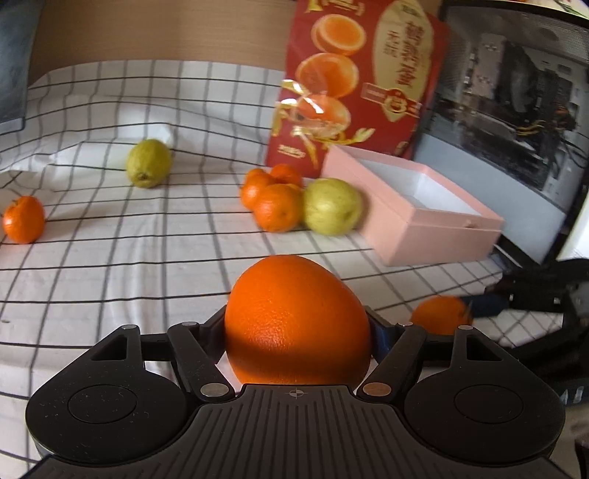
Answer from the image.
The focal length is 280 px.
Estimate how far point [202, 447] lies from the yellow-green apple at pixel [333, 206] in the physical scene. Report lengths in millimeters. Around 234 mm.
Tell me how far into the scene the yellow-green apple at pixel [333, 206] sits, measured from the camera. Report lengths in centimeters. I'd say 25.5 cm.
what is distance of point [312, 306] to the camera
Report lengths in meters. Its depth is about 0.104 m.
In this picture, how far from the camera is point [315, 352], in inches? Roughly 3.7 in.
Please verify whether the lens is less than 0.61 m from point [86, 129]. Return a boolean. True
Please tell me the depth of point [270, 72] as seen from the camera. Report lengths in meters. Depth: 0.396 m.
